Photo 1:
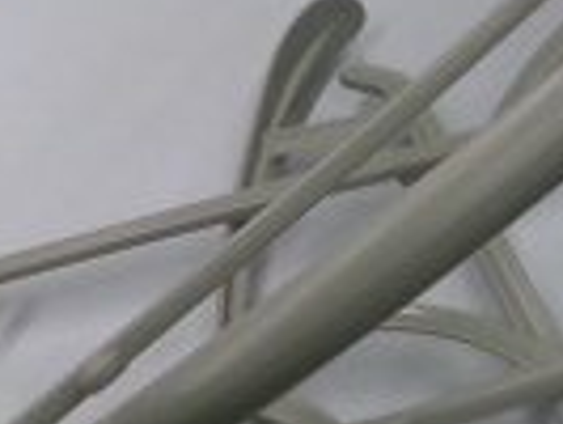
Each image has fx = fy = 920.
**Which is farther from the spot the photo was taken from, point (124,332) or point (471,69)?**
Point (471,69)

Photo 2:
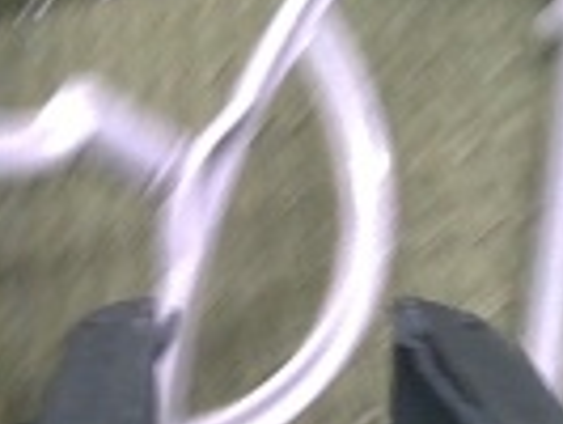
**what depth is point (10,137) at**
16.8 cm

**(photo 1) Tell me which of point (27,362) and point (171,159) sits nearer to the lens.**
Point (27,362)

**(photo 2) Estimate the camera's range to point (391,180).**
27.2 cm

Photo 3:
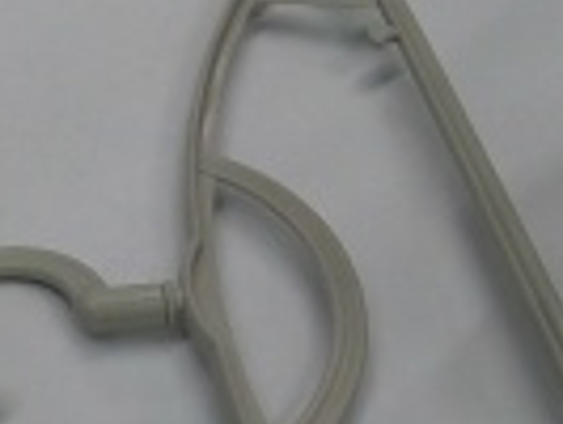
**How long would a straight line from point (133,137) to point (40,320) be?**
8.7 cm

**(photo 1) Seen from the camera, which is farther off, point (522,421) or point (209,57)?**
Point (209,57)

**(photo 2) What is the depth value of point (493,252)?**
25.7 cm

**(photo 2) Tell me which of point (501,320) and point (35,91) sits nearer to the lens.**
Point (501,320)

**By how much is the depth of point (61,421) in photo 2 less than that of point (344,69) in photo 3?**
28.5 cm

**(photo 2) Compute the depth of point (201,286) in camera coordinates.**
25.6 cm

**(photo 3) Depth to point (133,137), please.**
32.3 cm

